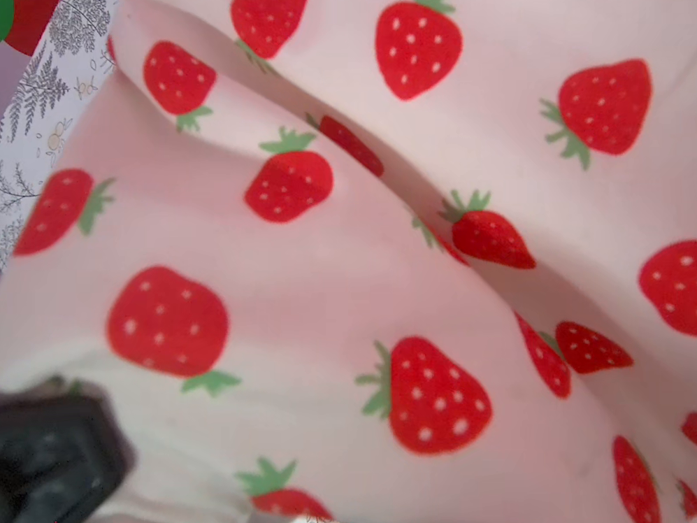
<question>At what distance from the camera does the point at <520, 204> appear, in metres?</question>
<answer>0.099 m from the camera.</answer>
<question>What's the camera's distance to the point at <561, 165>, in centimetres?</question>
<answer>The camera is 9.5 cm from the point at <561, 165>.</answer>
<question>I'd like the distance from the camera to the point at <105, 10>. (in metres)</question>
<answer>0.358 m or so.</answer>
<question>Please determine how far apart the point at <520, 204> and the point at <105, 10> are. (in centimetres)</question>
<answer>roughly 37.0 cm</answer>
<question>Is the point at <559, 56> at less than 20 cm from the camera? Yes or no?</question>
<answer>Yes</answer>
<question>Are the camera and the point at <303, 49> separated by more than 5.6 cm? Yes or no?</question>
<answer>Yes</answer>
